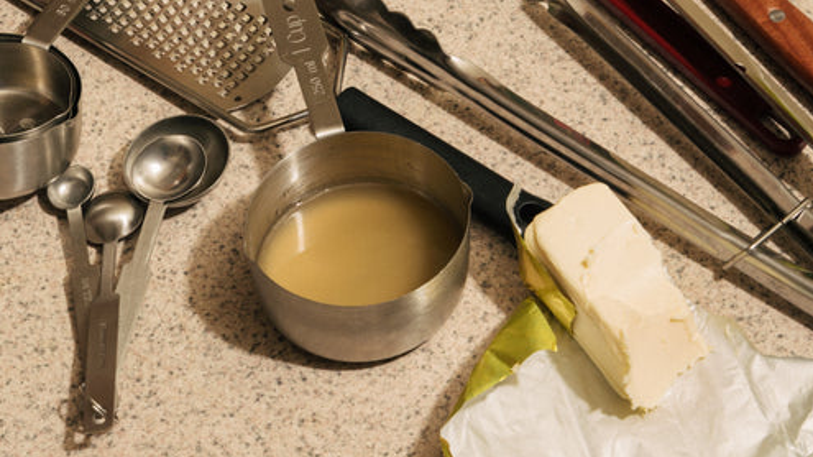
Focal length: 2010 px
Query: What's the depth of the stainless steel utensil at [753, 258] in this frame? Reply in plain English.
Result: The stainless steel utensil at [753, 258] sits about 76.2 centimetres away.
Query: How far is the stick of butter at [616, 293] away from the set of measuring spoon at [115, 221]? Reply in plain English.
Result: Straight line: 20.0 centimetres.
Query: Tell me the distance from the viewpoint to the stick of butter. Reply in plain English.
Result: It's roughly 70.7 centimetres from the lens.
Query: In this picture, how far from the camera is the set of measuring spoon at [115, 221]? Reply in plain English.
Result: I'd estimate 77.2 centimetres.
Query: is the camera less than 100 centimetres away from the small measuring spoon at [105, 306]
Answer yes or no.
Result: Yes.
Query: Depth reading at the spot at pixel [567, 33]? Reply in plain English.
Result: 84.5 centimetres from the camera.
